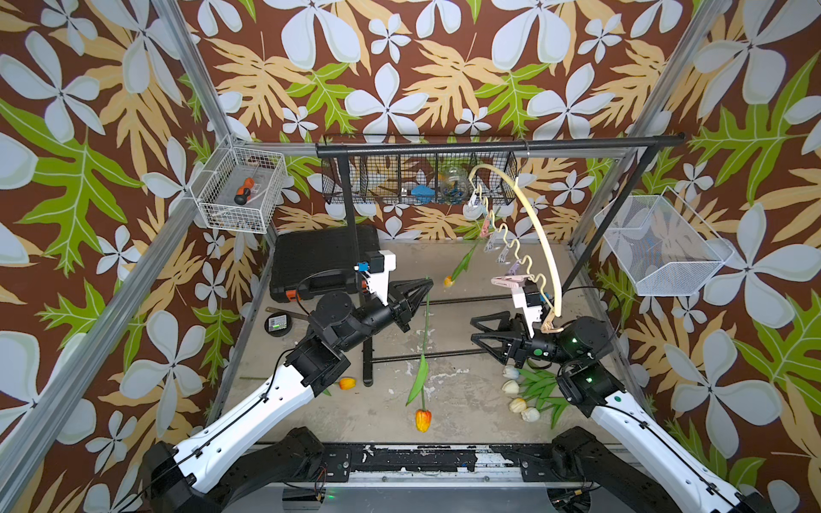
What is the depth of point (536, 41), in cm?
75.1
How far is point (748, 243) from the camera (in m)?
0.614
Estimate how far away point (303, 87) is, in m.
0.832
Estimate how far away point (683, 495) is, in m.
0.429
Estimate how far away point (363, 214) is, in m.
1.182
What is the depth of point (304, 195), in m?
1.100
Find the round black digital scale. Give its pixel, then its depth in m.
(282, 324), 0.976 m
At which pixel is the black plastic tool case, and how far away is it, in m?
(294, 274), 1.027 m
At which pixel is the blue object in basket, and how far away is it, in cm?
(422, 193), 96.5 cm
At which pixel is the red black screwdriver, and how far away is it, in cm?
(243, 194), 81.3 cm
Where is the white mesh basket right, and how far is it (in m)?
(664, 247), 0.826 m
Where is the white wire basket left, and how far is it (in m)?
(239, 189), 0.815 m
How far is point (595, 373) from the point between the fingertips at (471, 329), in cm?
22.9
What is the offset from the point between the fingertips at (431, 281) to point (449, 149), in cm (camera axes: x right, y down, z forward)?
2.4, -21.9, -8.9
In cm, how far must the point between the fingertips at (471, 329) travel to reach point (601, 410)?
24.7
